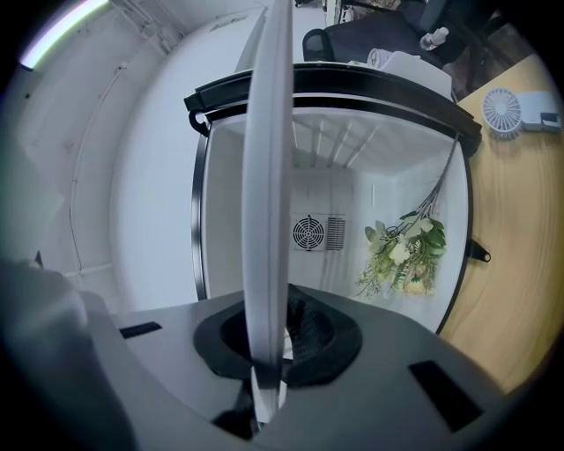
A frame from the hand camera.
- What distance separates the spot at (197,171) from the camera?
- Roughly 6.7 inches from the viewpoint.
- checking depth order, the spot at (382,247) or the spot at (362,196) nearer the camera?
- Looks like the spot at (382,247).
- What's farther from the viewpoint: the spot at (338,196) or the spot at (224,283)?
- The farther one is the spot at (338,196).
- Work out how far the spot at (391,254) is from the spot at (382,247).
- roughly 0.9 inches
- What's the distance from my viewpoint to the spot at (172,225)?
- It's 24.5 inches away.
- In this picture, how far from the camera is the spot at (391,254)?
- I'd say 8.5 inches.
